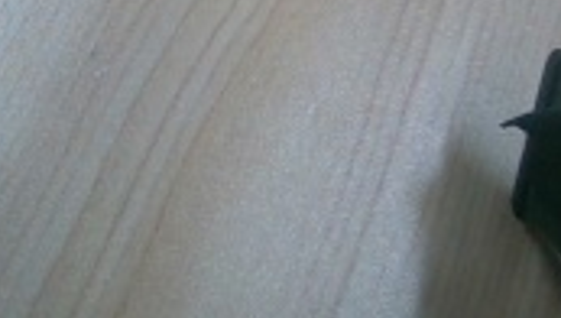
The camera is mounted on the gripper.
Work out how far the point at <345, 102> is from the point at <141, 24>. (Unit: m) A rough figure will do. Reply in plain English. I'd say 0.03 m.
Can you estimate how far the point at <361, 8> is from the point at <322, 232>, in m? A rough figure will do. Reply in plain English. Approximately 0.04 m.
If you measured straight from the point at <27, 14> to the point at <426, 303> with a ruler, what would you get, in m? A rough figure will do. Reply in plain English. 0.07 m
I'd like the distance from the camera to the point at <27, 14>. (Unit: m) A rough figure will do. Reply in plain English. I'd say 0.10 m.
0.21 m — is the point at <426, 303> closer than that to the camera? yes
How far does the point at <141, 24> lie from the point of view of this shot, in m? A rough figure will do. Reply in plain English. I'd estimate 0.10 m.
